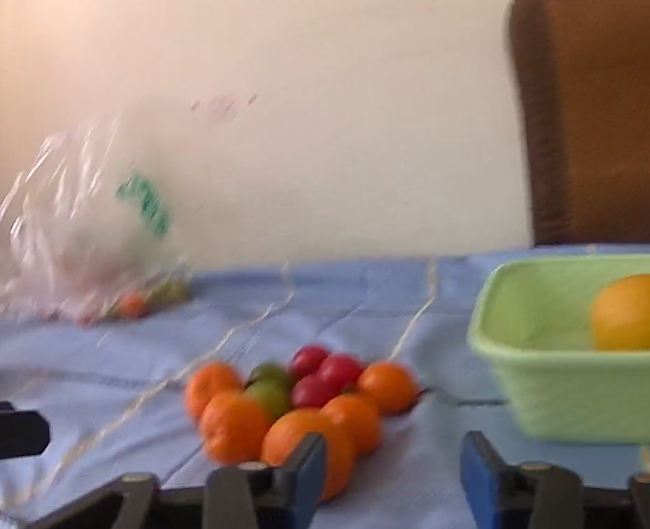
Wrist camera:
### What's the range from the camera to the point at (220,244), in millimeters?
622

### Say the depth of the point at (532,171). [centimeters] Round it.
45

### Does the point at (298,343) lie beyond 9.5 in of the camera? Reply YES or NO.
YES

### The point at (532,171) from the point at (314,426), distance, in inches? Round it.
13

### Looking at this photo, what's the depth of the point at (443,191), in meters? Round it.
0.50

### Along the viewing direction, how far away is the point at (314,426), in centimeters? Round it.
21

